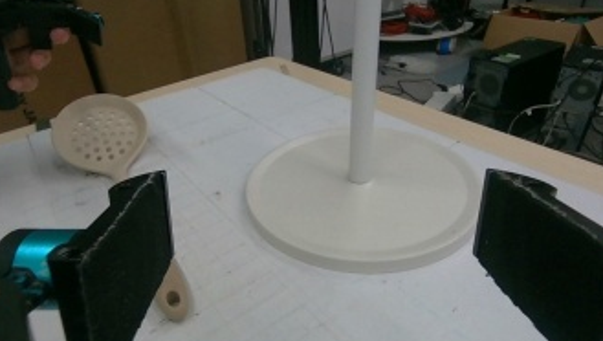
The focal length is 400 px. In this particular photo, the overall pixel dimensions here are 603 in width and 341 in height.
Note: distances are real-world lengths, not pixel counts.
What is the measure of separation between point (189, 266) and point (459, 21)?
11.292 feet

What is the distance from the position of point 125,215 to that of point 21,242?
0.064ft

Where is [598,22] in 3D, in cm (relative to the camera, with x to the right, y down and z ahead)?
(162.2, -80.7, 226.8)

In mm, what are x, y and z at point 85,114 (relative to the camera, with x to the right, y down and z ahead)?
(-258, -67, 461)

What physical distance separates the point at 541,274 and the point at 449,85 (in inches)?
102.13

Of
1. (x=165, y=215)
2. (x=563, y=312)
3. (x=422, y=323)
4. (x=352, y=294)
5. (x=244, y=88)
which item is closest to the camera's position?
(x=563, y=312)

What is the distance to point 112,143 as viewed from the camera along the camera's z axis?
44.9cm

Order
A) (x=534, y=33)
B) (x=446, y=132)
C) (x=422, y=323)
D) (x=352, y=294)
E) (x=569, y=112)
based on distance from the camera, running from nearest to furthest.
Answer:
1. (x=422, y=323)
2. (x=352, y=294)
3. (x=446, y=132)
4. (x=569, y=112)
5. (x=534, y=33)

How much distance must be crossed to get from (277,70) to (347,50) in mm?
2322

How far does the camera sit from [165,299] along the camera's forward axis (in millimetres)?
249

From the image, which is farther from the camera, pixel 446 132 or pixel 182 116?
pixel 182 116

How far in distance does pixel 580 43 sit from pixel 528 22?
313 mm

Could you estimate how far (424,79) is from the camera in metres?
2.584

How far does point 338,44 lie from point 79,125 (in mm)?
2582

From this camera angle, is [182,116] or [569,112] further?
[569,112]

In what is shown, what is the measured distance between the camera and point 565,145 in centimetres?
166.7

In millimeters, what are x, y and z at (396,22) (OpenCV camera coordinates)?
(752, -1169, 3214)

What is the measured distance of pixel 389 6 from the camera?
347.8 centimetres

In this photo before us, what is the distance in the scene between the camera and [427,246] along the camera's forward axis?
279 millimetres

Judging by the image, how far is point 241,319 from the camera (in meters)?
0.250

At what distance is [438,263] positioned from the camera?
0.928 feet

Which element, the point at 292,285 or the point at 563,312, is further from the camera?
the point at 292,285

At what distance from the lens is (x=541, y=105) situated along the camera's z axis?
1604mm
